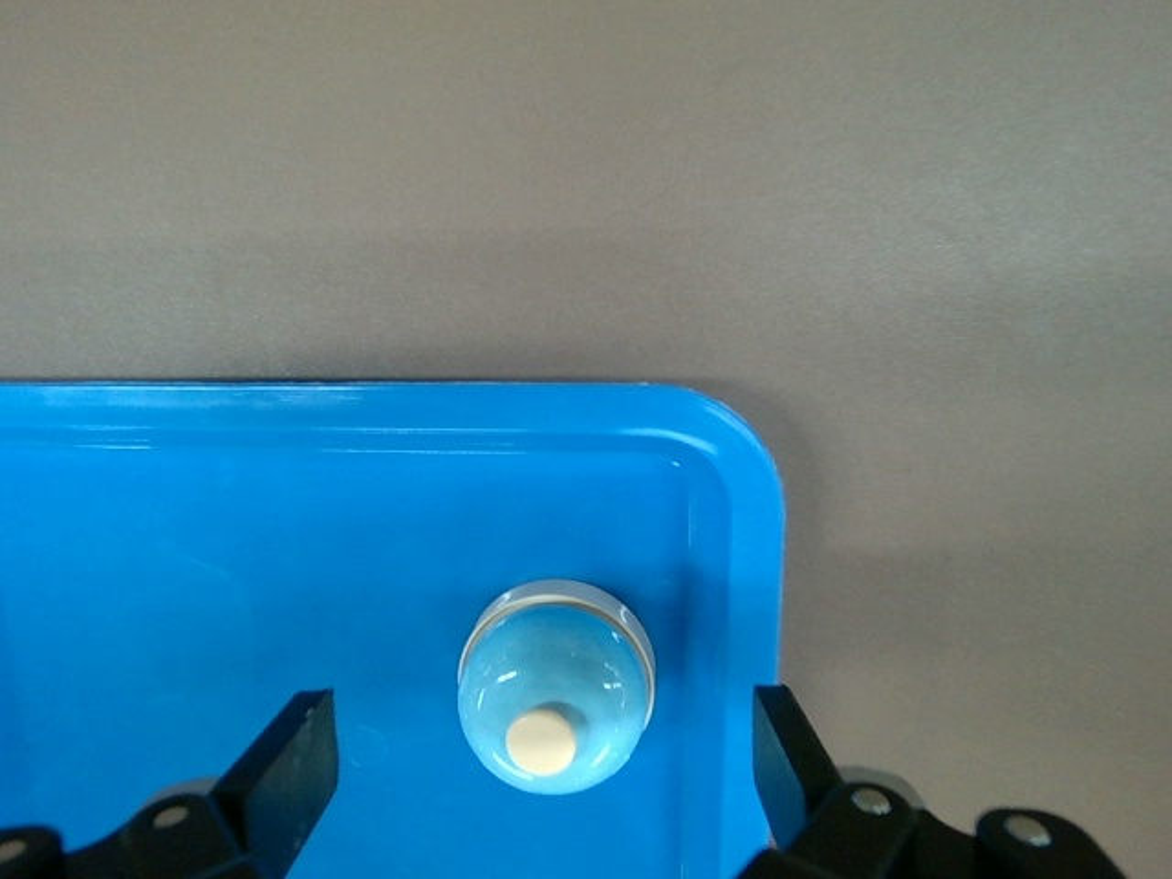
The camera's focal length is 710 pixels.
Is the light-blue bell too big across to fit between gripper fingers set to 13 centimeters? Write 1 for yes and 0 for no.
0
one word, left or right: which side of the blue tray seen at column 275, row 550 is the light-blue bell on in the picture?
right
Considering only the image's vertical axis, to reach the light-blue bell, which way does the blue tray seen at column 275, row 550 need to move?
down
